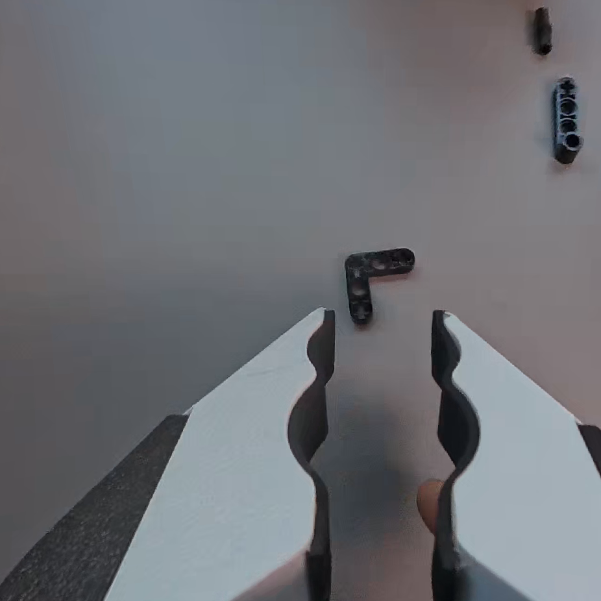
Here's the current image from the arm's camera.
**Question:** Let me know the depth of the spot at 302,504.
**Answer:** Its depth is about 3.0 inches.

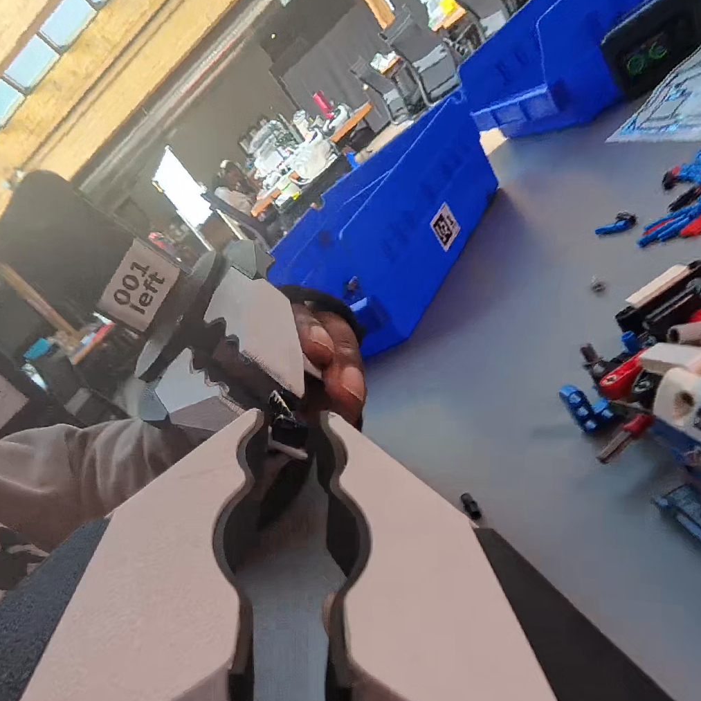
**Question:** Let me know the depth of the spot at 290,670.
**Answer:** Its depth is about 9.4 inches.

